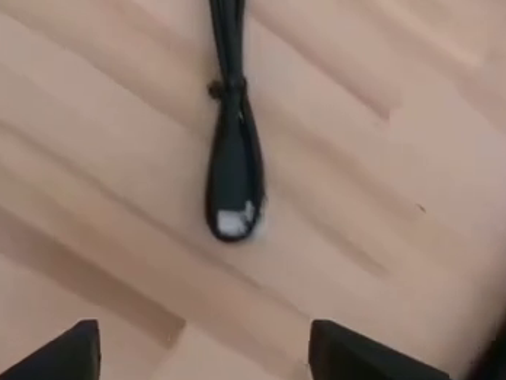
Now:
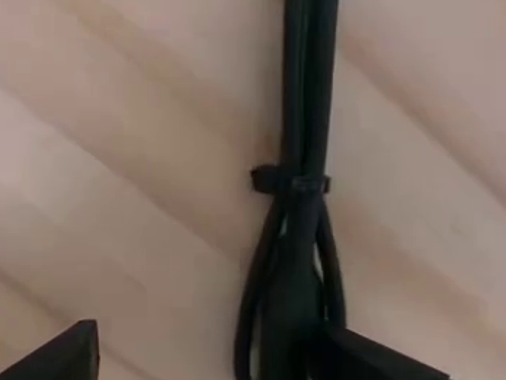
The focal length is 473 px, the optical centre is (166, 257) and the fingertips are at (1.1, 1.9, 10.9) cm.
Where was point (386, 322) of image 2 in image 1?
[297, 172]
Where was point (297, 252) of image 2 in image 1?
[230, 126]
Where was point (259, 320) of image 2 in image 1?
[215, 173]
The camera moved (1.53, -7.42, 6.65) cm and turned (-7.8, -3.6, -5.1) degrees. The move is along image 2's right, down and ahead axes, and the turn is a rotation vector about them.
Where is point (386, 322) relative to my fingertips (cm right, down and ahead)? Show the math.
Match in image 1: (297, 172)
Lens distortion: small
Without the rotation = (297, 172) rotated by (7.8, 3.6, 5.1) degrees = (345, 115)
Shift in y = 115 - 322 = -207 px
Pixels from centre = 115 - 257 = -142 px
Depth = (focal length * move down - pixels from centre * move ahead) / shift = (473 * (-7.42) - (-142) * 6.65) / (-207) = (-3509.66 - (-944.3)) / (-207) = -2565.36 / (-207) = 12.4 cm
Right of the camera = (x - centre x) * depth / focal length = (386 - 166) * 12.4 / 473 = 5.8 cm
Down from the camera = (y - centre y) * depth / focal length = (322 - 257) * 12.4 / 473 = 1.7 cm
Offset = (right, down, depth) - fingertips = (5.8, 1.7, 12.4) - (1.1, 1.9, 10.9) = (4.7, -0.2, 1.5) cm
Between the fingers? maybe
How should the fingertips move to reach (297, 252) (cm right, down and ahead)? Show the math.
Match in image 1: (230, 126)
Lens distortion: small
Without the rotation = (230, 126) rotated by (7.8, 3.6, 5.1) degrees = (280, 60)
Shift in y = 60 - 252 = -192 px
Pixels from centre = 60 - 257 = -197 px
Depth = (focal length * move down - pixels from centre * move ahead) / shift = (473 * (-7.42) - (-197) * 6.65) / (-192) = (-3509.66 - (-1310.05)) / (-192) = -2199.61 / (-192) = 11.5 cm
Right of the camera = (x - centre x) * depth / focal length = (297 - 166) * 11.5 / 473 = 3.2 cm
Down from the camera = (y - centre y) * depth / focal length = (252 - 257) * 11.5 / 473 = -0.1 cm
Offset = (right, down, depth) - fingertips = (3.2, -0.1, 11.5) - (1.1, 1.9, 10.9) = (2.1, -2.0, 0.6) cm
Between the fingers? maybe
